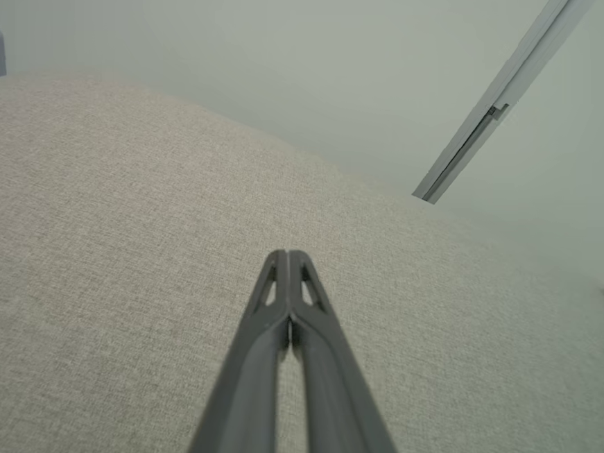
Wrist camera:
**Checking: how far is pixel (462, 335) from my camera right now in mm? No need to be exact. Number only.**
268

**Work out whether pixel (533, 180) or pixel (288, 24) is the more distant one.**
pixel (533, 180)

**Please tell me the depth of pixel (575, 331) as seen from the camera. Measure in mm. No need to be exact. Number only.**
344

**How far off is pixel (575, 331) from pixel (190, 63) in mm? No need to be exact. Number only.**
699

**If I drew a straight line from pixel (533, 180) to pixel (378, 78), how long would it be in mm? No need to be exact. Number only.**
406

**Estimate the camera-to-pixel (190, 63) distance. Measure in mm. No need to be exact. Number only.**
630

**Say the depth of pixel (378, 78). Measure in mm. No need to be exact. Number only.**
630

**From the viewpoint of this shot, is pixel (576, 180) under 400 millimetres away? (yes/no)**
no

